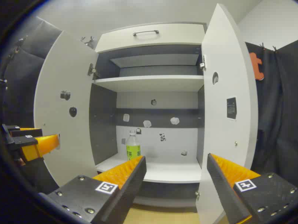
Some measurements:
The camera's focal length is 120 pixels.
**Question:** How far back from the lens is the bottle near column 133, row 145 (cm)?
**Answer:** 54.5 cm from the camera.

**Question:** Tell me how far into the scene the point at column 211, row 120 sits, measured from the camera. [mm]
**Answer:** 300 mm, roughly.

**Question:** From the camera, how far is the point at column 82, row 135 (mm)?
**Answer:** Estimated at 426 mm.

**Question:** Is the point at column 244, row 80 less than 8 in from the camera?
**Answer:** yes

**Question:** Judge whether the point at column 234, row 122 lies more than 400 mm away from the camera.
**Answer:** no

